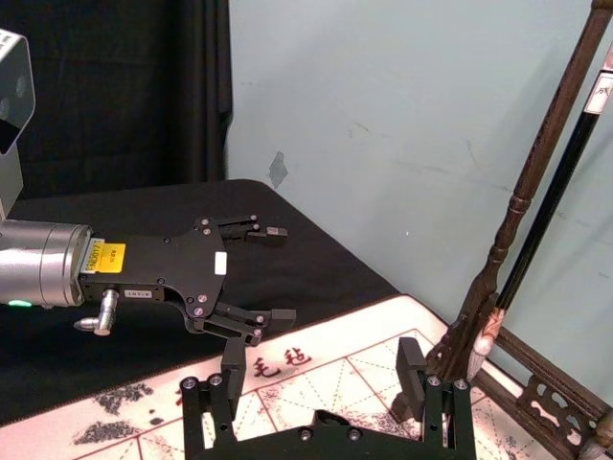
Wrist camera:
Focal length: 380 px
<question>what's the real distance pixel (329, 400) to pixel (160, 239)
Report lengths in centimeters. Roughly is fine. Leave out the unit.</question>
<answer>20</answer>
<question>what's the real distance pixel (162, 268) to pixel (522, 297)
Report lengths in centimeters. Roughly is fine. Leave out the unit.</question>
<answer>33</answer>
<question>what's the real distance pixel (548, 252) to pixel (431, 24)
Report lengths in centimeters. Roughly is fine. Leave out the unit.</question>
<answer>27</answer>
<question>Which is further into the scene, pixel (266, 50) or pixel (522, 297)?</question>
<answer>pixel (266, 50)</answer>
